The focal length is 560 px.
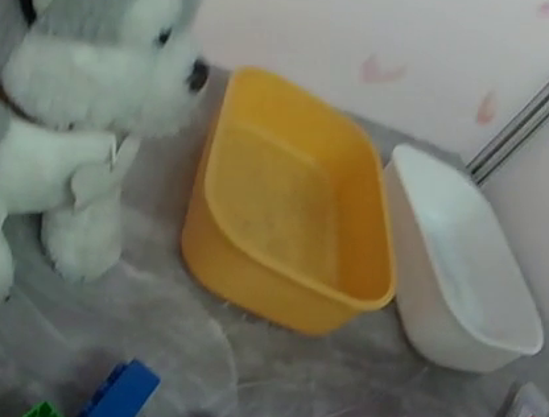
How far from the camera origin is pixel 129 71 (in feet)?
0.705

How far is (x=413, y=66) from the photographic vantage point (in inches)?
27.28

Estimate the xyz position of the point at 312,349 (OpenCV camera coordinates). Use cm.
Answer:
(2.8, 10.5, 40.9)

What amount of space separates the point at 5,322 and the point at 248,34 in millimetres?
417

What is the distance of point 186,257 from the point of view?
386 millimetres

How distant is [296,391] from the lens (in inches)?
14.73

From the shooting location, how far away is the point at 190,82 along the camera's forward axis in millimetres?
242

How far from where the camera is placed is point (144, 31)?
0.675ft

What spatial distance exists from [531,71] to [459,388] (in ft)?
1.676

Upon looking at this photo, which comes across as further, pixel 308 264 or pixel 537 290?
pixel 537 290

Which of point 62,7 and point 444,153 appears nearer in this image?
point 62,7

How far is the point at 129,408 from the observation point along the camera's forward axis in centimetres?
26.4

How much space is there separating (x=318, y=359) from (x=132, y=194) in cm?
18.6

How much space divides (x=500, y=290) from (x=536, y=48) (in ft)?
1.253

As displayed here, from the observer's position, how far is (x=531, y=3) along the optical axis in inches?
25.48

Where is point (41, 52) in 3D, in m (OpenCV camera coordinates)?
(-0.090, -0.061, 0.195)

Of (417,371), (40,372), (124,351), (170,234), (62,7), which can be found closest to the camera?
(62,7)

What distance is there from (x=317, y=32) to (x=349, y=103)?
130 millimetres

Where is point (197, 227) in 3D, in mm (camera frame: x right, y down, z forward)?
(-51, 13, 369)

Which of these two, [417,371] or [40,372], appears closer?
[40,372]

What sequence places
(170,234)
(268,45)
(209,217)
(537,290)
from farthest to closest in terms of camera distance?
(537,290) → (268,45) → (170,234) → (209,217)

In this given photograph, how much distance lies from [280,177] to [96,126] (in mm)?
299

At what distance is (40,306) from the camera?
305mm
